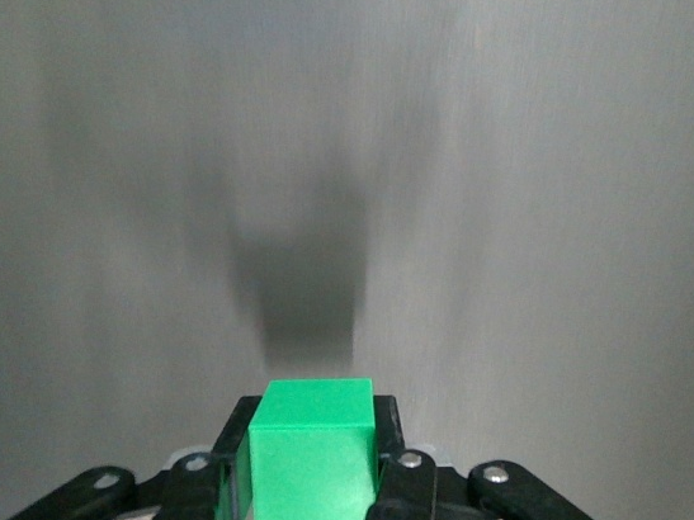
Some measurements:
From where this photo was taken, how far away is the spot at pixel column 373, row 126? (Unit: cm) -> 17.9cm
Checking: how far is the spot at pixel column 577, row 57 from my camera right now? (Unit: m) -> 0.174m
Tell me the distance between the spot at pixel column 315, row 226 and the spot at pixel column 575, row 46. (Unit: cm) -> 11.3cm
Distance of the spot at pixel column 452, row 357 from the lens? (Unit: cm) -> 20.2cm
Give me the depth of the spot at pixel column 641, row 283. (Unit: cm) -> 19.4cm
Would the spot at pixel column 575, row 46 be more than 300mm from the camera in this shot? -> no
